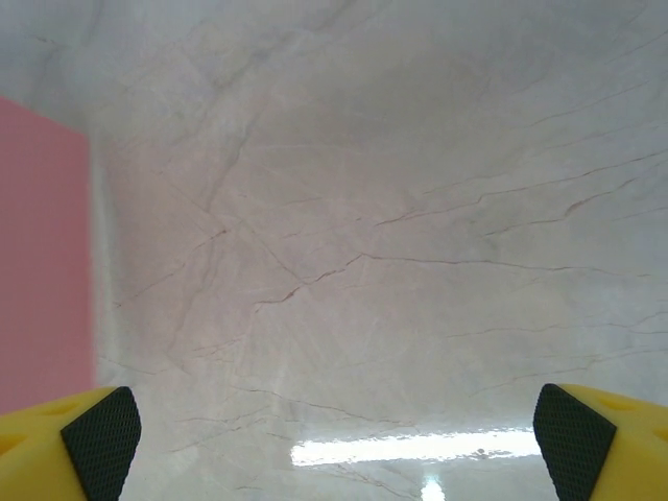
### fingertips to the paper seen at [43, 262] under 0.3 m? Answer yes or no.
Yes

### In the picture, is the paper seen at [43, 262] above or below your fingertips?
Above

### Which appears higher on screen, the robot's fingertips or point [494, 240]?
Point [494, 240]

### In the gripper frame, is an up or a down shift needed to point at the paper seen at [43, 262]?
Down

